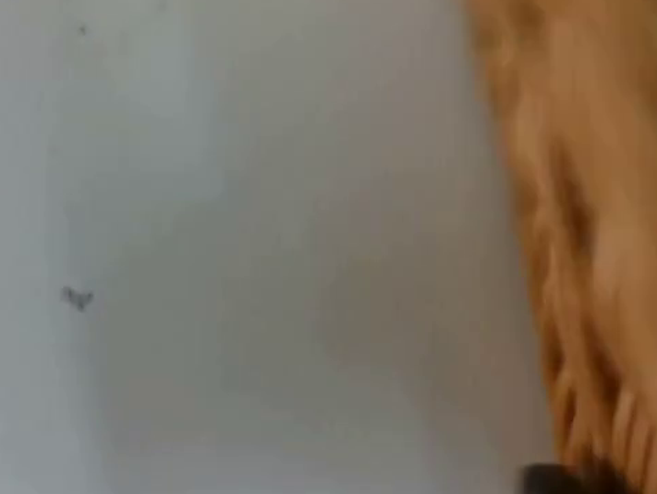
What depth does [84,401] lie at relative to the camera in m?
0.12

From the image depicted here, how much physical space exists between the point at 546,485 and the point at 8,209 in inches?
3.06

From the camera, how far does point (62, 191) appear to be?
11.4cm

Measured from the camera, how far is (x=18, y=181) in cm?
11.2

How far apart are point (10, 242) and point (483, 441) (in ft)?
0.26

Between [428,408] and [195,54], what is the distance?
0.06 metres

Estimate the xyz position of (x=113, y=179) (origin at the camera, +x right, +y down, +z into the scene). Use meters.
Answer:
(-0.030, -0.009, 0.116)

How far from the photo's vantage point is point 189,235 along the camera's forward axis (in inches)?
4.70

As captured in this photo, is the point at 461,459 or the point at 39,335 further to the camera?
the point at 461,459

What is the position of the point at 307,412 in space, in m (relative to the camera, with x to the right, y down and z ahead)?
(-0.003, 0.025, 0.127)

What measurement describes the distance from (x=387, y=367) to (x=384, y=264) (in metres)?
0.02

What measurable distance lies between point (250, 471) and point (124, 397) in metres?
0.02

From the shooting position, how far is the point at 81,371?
0.12 metres

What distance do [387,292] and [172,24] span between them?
1.95 inches

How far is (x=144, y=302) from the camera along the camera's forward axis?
11.8cm

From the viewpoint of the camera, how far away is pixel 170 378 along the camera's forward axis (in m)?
0.12

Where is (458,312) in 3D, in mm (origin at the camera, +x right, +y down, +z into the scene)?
(20, 10, 129)

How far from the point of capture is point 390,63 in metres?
0.12

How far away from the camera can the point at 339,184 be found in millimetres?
125
